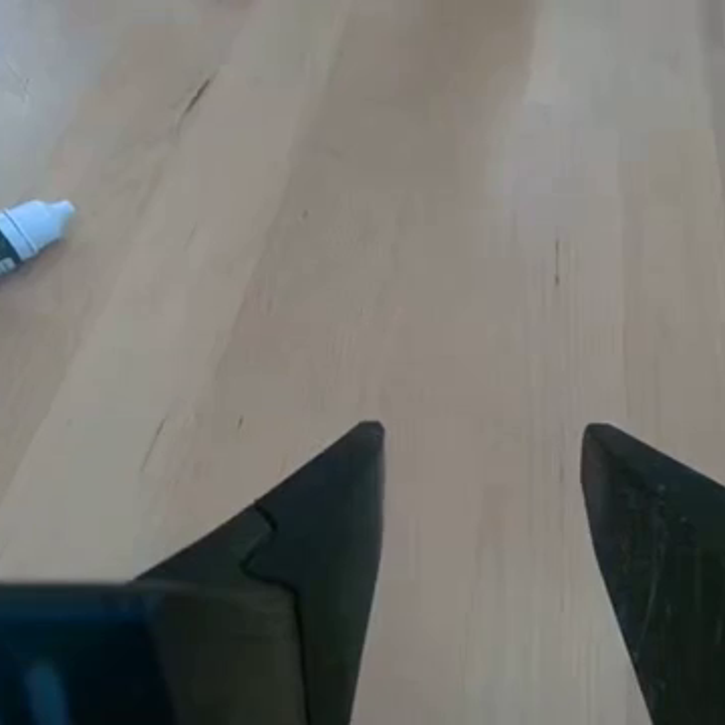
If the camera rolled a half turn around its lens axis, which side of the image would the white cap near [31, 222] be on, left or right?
right

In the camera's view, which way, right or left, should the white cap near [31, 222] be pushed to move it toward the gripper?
right

